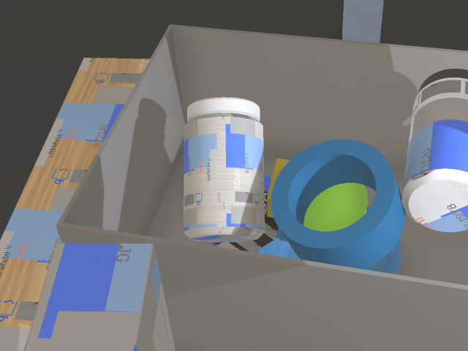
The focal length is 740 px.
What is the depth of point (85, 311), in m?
0.395
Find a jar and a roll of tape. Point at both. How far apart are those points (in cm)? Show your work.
Jar: at (224, 171), depth: about 66.0 cm
Roll of tape: at (325, 174), depth: about 66.9 cm
Gap in the image plane: about 9.1 cm
Depth gap = 66.9 - 66.0 = 0.9 cm
Distance = sqrt(gap in the image plane^2 + depth gap^2) = sqrt(9.1^2 + 0.9^2) = 9.1 cm
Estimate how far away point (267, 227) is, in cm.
72.9
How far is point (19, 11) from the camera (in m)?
2.907
